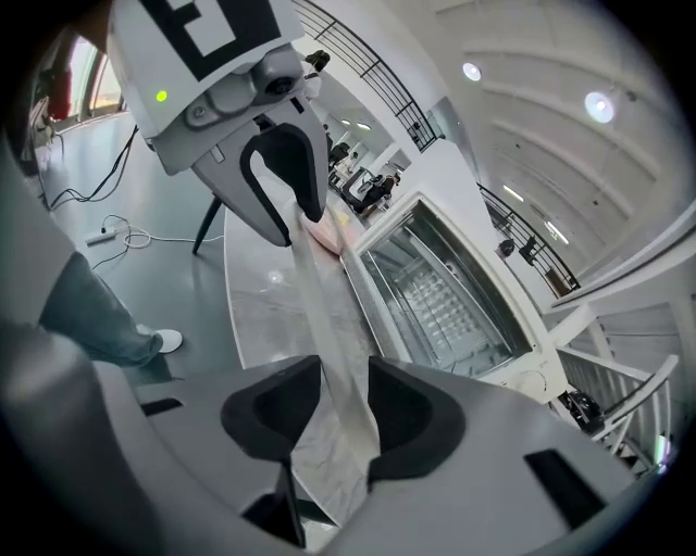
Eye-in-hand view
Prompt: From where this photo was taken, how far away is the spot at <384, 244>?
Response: About 37.4 cm

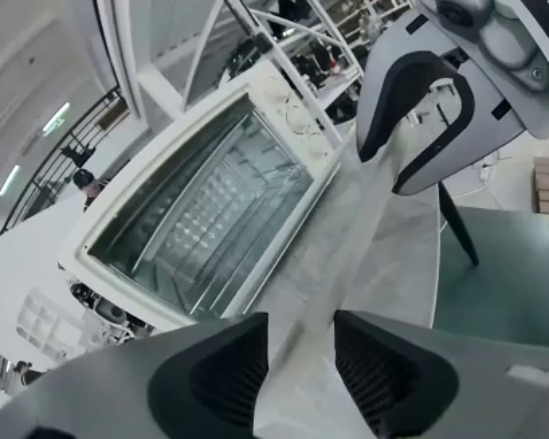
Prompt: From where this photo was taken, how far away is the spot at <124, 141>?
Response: About 392.5 cm

